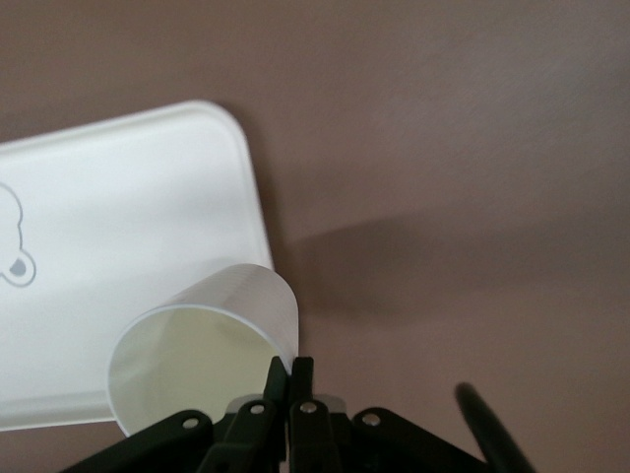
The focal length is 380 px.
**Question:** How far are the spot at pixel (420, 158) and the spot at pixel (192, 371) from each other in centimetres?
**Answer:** 18.5

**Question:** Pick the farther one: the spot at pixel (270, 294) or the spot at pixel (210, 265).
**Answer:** spot at pixel (210, 265)

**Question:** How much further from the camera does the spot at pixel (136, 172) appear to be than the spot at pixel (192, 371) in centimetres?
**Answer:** 6.1

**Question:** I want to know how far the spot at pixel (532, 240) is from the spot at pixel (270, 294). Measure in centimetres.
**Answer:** 17.4

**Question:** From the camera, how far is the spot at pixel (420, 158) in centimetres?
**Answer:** 24.3

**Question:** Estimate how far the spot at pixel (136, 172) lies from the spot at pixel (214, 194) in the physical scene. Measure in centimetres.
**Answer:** 5.7

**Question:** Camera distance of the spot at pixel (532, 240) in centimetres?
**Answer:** 24.6

